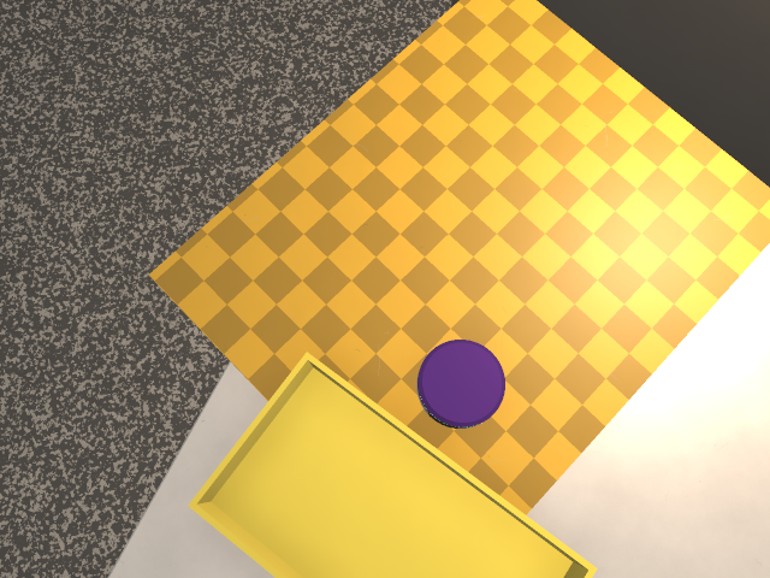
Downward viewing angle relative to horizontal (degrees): 75
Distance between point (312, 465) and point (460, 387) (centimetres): 16
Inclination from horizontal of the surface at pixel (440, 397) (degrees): 0
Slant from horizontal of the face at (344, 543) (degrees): 0
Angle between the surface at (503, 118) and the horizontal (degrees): 0
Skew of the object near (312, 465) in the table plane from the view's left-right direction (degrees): 36
